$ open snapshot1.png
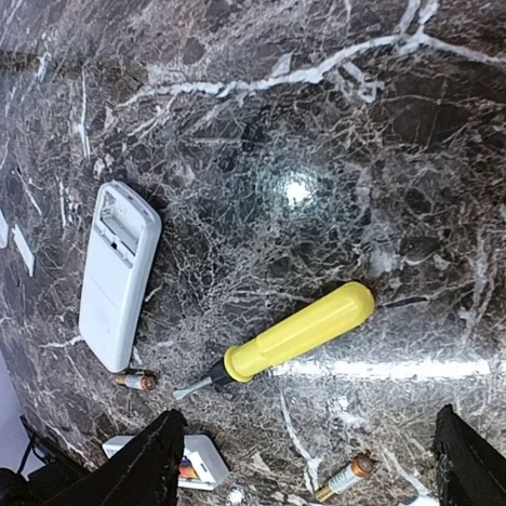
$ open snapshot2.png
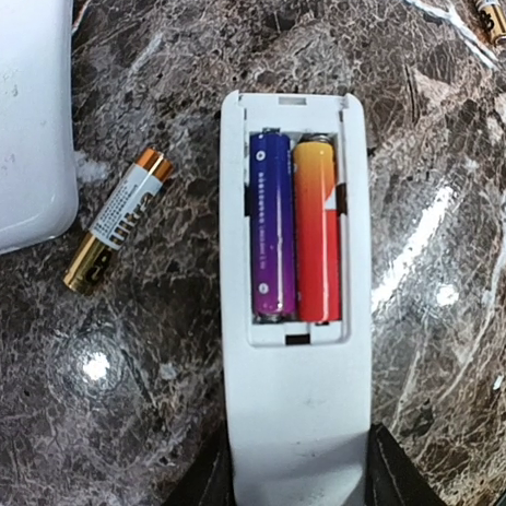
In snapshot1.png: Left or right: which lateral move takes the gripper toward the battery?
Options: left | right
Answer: right
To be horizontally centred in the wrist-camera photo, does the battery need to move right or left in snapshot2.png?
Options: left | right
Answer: right
